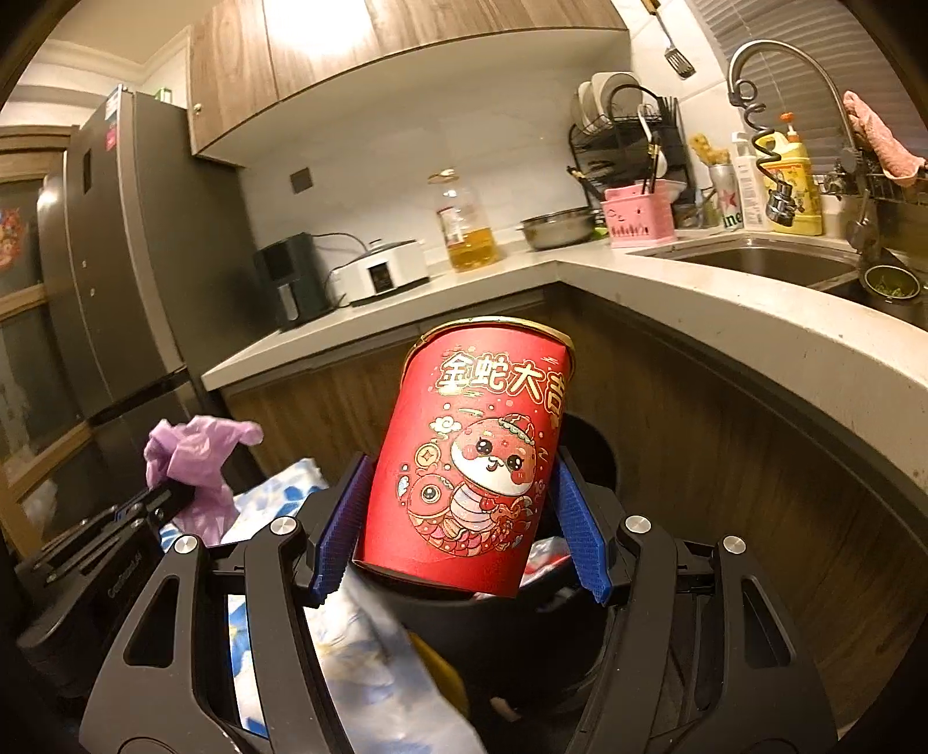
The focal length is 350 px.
need width of the red paper cup at (468,451)
In cm, please.
=> The red paper cup at (468,451): about 5.2 cm.
How do the lilac bag at (191,451) and the tall grey fridge at (175,278) compare, which is closer to the camera?
=> The lilac bag, by the look of it.
Estimate the camera's range to the red paper cup at (468,451). In cm, please.
=> It's about 9.4 cm away.
